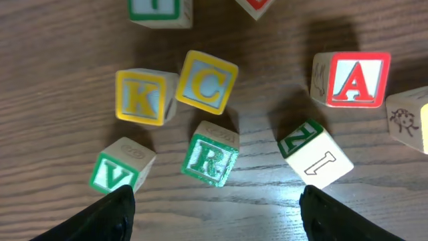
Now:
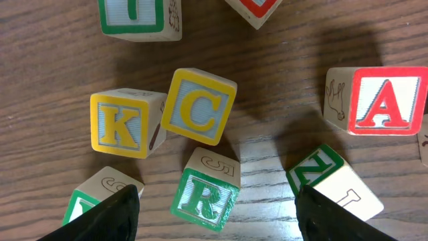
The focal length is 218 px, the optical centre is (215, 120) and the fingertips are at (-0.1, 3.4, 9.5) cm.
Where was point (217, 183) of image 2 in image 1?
[220, 146]
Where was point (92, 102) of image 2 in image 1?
[118, 77]
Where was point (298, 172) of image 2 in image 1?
[287, 141]
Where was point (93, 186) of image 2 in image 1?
[115, 151]
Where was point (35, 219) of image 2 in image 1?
[60, 183]
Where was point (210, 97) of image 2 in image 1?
[216, 74]
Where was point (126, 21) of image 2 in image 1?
[149, 10]
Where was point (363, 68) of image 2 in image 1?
[339, 52]
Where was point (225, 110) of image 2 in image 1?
[228, 86]
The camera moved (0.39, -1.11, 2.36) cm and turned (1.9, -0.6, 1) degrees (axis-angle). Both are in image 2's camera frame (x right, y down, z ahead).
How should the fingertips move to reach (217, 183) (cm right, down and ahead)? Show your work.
Match in image 1: (220, 146)
Lens distortion: small
Without the rotation = (220, 146) rotated by (-1.9, 0.6, -1) degrees = (223, 153)
Parallax in y = 153 - 183 = -30 px
Pixels from centre = 153 - 120 = 33 px
Depth = (focal length * move down - pixels from centre * move ahead) / parallax = (218 * (-1.11) - 33 * 2.36) / (-30) = (-241.98 - 77.88) / (-30) = -319.86 / (-30) = 10.7 cm
Right of the camera = (x - centre x) * depth / focal length = (217 - 215) * 10.7 / 218 = 0.1 cm
Down from the camera = (y - centre y) * depth / focal length = (183 - 120) * 10.7 / 218 = 3.1 cm
From the fingertips = (right, down, depth) - fingertips = (0.1, 3.1, 10.7) - (-0.1, 3.4, 9.5) = (0.2, -0.3, 1.2) cm
Is that point where the fingertips would close? maybe
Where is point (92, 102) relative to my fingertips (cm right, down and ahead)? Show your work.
Match in image 1: (118, 77)
Lens distortion: small
Without the rotation = (118, 77) rotated by (-1.9, 0.6, -1) degrees = (121, 86)
Parallax in x = 121 - 92 = 29 px
Pixels from centre = 121 - 215 = -94 px
Depth = (focal length * move right - pixels from centre * move ahead) / parallax = (218 * 0.39 - (-94) * 2.36) / 29 = (85.02 - (-221.84)) / 29 = 306.86 / 29 = 10.6 cm
Right of the camera = (x - centre x) * depth / focal length = (92 - 215) * 10.6 / 218 = -6.0 cm
Down from the camera = (y - centre y) * depth / focal length = (102 - 120) * 10.6 / 218 = -0.9 cm
From the fingertips = (right, down, depth) - fingertips = (-6.0, -0.9, 10.6) - (-0.1, 3.4, 9.5) = (-5.9, -4.3, 1.1) cm
Is that point where the fingertips would close? no
